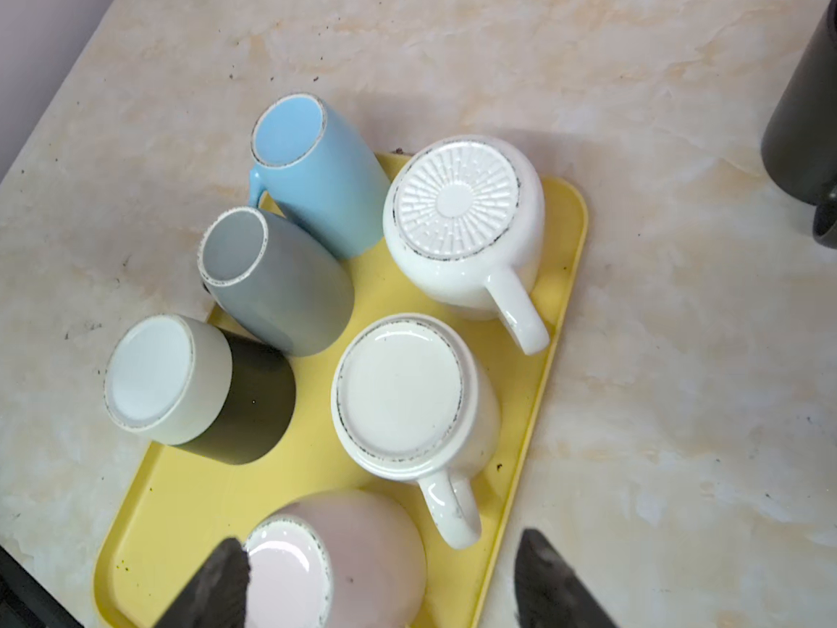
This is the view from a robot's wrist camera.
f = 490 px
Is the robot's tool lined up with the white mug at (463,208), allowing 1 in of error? No
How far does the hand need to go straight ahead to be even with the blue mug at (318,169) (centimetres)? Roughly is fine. 25 cm
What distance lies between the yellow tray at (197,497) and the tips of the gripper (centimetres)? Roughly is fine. 32 cm
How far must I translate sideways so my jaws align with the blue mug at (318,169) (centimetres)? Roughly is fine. 3 cm left
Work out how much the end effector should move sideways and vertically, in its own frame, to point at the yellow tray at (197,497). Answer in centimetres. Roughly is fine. 13 cm left, then 21 cm down
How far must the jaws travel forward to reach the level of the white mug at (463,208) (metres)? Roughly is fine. 0.20 m
